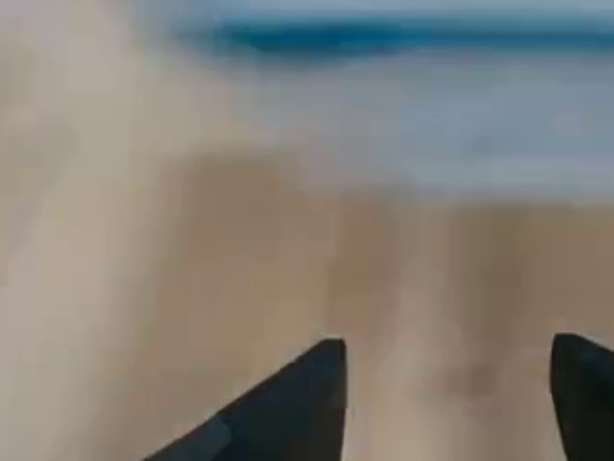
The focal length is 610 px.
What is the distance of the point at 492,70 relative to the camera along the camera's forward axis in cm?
20.7

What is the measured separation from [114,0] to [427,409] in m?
0.192

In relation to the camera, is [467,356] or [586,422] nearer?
[586,422]

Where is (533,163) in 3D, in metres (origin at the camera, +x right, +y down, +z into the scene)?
(0.071, -0.021, 0.186)

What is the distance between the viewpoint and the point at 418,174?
0.619 feet

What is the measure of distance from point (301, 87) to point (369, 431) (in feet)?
0.386

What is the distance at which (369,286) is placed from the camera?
0.564ft

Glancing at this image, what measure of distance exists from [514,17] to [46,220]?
0.563 feet

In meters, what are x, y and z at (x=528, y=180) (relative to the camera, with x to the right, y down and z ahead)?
(0.068, -0.016, 0.183)

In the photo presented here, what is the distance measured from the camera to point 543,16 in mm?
217

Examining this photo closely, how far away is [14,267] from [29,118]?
0.057m

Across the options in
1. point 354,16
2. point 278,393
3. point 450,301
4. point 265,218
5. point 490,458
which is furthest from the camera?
point 354,16

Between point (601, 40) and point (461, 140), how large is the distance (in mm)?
68

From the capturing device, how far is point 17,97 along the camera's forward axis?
0.228 metres

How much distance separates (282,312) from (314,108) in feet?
0.241

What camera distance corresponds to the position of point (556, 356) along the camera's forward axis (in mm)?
98

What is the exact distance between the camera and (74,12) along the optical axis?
0.247 metres

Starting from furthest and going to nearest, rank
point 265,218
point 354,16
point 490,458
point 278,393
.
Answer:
point 354,16, point 265,218, point 490,458, point 278,393

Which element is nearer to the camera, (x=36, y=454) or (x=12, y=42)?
(x=36, y=454)

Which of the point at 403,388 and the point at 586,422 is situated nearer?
the point at 586,422

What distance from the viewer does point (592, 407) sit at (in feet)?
0.271

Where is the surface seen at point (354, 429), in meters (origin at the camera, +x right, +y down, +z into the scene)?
(0.012, 0.050, 0.152)

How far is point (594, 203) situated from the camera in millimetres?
175
